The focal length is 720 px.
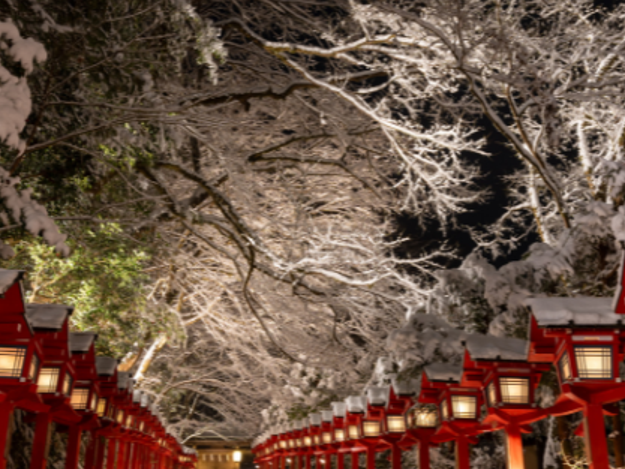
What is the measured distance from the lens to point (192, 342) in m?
26.8

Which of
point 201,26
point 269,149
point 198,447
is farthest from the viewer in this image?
point 198,447

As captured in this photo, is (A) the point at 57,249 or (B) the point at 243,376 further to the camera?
(B) the point at 243,376

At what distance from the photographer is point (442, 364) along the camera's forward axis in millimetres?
10693

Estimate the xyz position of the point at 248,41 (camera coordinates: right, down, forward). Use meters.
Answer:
(-1.16, -3.60, 13.99)

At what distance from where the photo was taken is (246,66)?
13933 mm

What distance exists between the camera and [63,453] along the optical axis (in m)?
15.5

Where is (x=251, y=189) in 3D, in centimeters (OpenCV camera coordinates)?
(-106, -78, 1313)

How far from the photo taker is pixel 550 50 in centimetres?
1206

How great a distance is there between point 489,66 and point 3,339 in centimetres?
835

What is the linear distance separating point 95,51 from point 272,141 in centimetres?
659

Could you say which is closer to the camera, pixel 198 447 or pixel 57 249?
pixel 57 249

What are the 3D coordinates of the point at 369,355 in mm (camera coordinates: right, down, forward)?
(1339, 2791, 16263)

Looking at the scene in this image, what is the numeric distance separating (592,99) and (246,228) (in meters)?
5.99

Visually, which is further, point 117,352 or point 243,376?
point 243,376

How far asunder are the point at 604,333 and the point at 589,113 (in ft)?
23.2

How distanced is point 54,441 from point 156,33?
897cm

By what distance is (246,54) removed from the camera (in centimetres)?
1397

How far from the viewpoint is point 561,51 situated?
12.6m

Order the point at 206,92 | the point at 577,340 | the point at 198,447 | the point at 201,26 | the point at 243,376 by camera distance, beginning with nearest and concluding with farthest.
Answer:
the point at 577,340, the point at 201,26, the point at 206,92, the point at 243,376, the point at 198,447

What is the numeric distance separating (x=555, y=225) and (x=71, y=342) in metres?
9.08

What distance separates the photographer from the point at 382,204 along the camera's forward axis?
15.7 metres

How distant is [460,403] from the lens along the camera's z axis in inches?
395
